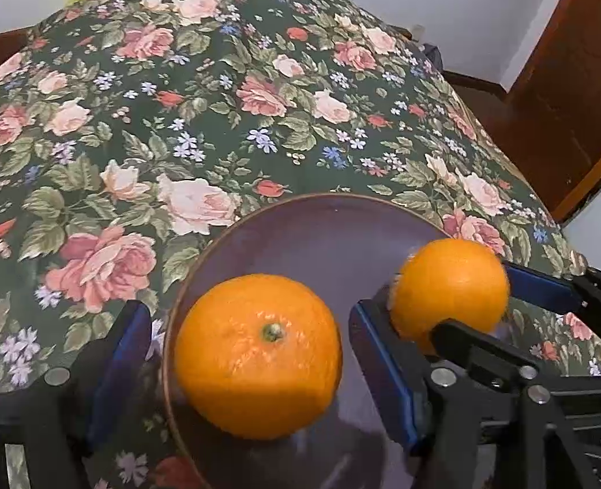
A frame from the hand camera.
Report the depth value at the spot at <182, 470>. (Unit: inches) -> 4.9
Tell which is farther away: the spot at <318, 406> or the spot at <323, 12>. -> spot at <323, 12>
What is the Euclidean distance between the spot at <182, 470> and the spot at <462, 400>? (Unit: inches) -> 4.6
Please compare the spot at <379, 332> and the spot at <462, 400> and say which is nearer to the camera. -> spot at <462, 400>
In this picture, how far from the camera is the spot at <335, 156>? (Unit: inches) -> 11.6
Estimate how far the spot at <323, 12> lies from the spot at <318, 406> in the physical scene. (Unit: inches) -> 18.7
